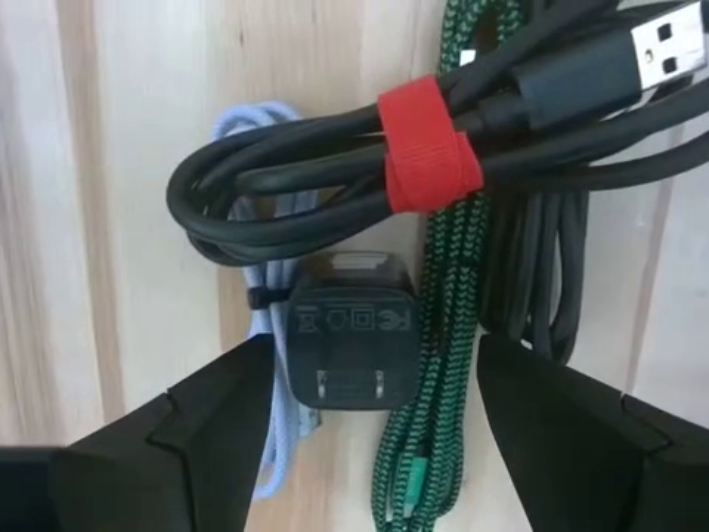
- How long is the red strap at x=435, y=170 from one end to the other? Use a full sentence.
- The longest side of the red strap at x=435, y=170 is approximately 0.028 metres.
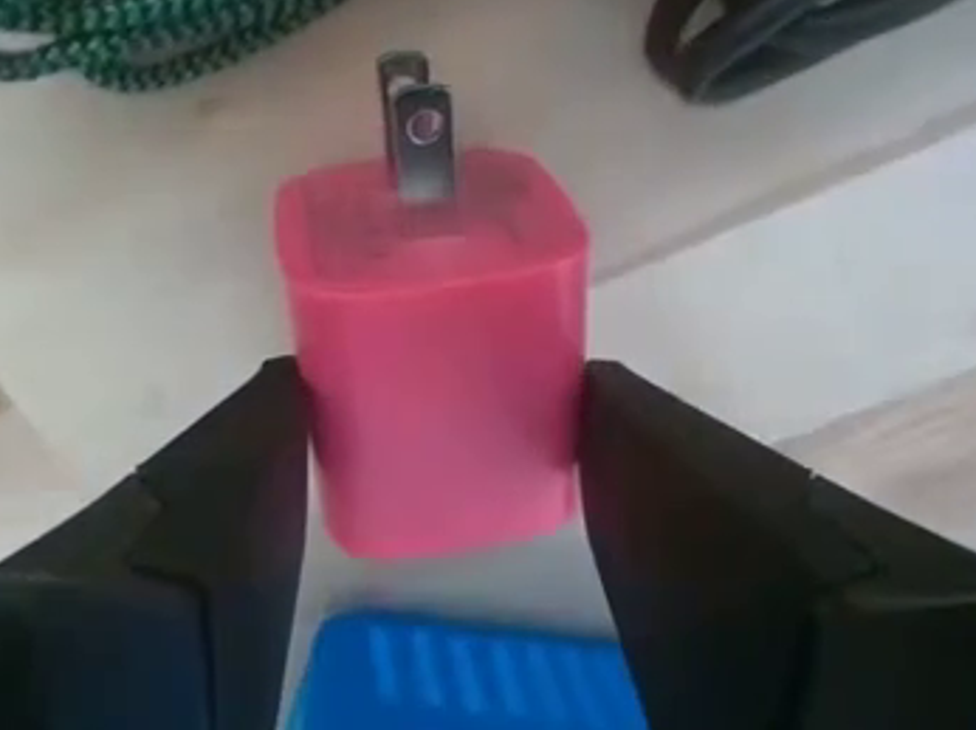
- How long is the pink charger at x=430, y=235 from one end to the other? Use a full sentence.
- The longest side of the pink charger at x=430, y=235 is approximately 0.056 metres.
